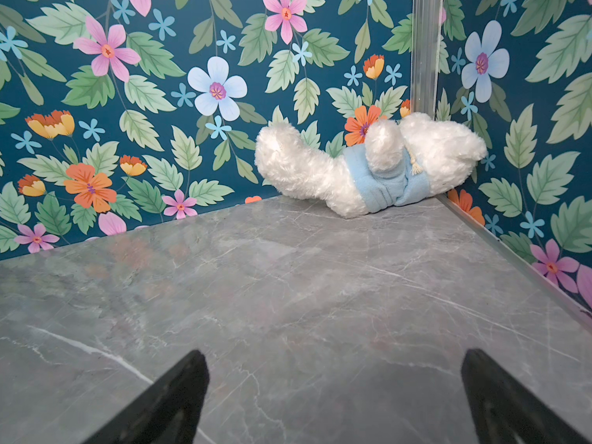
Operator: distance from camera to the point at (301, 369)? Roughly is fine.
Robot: 0.23 meters
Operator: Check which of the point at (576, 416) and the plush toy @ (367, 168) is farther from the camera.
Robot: the plush toy @ (367, 168)
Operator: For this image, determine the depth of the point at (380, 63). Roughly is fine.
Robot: 0.41 meters
